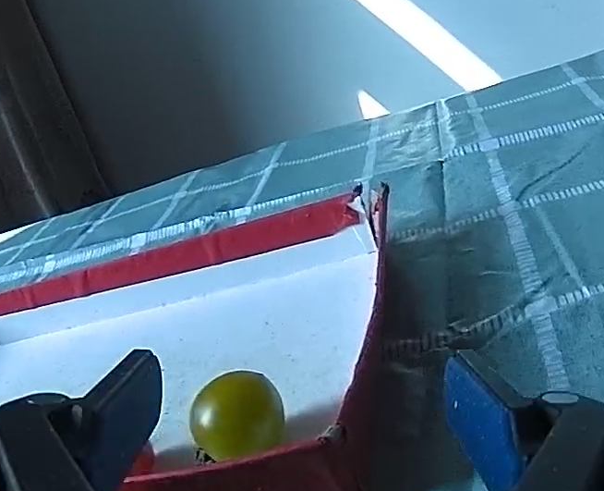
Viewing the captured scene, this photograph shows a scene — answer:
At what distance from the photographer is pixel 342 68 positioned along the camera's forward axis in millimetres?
1149

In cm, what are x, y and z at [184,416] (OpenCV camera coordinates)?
(-5.1, 7.5, 29.2)

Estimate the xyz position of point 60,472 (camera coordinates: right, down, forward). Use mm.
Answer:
(-28, 27, 74)

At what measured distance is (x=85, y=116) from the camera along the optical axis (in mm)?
1398

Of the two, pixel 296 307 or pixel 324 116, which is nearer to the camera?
pixel 296 307

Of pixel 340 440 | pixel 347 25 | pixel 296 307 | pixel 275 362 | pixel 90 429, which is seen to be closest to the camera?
pixel 90 429

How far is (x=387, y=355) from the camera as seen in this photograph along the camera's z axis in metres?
0.283

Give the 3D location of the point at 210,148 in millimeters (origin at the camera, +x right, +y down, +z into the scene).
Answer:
(-179, -188, 1329)

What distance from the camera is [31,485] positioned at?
71 mm

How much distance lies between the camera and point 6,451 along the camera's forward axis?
78 mm

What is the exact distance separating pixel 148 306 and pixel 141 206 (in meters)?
0.253

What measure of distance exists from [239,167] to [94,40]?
32.77 inches

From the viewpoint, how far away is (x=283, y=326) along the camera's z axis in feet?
1.095

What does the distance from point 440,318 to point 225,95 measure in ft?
3.393

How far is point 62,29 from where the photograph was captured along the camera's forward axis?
131.7cm

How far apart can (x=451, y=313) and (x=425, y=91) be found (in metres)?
0.872

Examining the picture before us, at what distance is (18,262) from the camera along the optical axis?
62.1cm

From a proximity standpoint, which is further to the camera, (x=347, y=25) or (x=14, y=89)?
(x=14, y=89)

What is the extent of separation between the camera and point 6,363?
0.398 m

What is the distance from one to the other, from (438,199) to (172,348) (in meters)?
0.180

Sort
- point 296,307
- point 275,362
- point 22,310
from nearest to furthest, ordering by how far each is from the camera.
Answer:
1. point 275,362
2. point 296,307
3. point 22,310

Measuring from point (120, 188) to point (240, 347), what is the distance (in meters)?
1.192

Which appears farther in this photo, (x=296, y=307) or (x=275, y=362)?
(x=296, y=307)
